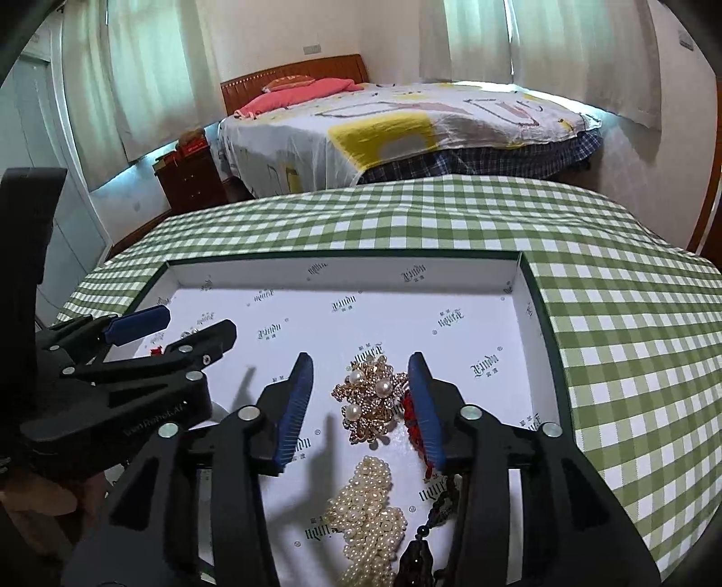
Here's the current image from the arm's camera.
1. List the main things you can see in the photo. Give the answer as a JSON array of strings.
["bed", "pillows", "curtains", "bedside cabinet", "checked tablecloth", "open box", "brooch", "pearl strands", "robot gripper"]
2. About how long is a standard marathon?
A standard marathon is about 42.2 kilometres long.
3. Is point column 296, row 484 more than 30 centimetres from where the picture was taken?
no
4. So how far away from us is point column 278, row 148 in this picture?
61.2 centimetres
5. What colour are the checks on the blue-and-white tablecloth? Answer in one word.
Green
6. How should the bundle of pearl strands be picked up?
Gently, gathering the strands together without pulling.
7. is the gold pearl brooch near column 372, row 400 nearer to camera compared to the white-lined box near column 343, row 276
yes
